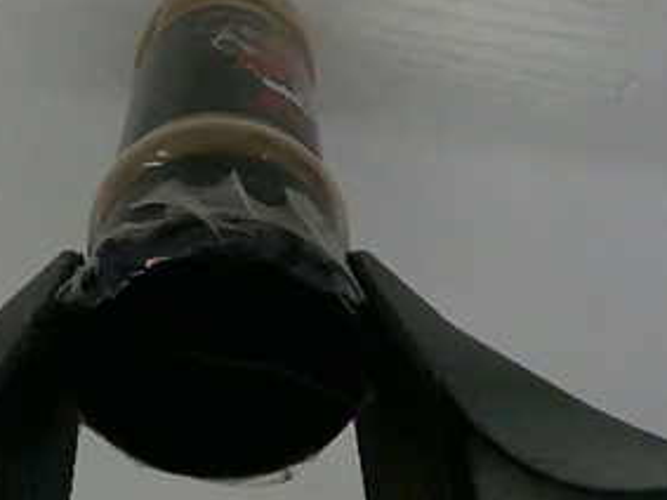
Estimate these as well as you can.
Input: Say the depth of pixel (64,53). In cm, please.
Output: About 20.5 centimeters from the camera.
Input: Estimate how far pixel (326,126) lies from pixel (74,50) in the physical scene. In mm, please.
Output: Just about 62 millimeters.
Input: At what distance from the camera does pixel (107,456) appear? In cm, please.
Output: Roughly 27.0 centimeters.
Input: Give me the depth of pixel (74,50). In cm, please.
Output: That's 20.5 centimeters.
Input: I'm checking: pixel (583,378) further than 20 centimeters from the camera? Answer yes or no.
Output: yes
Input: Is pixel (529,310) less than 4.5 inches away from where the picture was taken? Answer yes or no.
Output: no
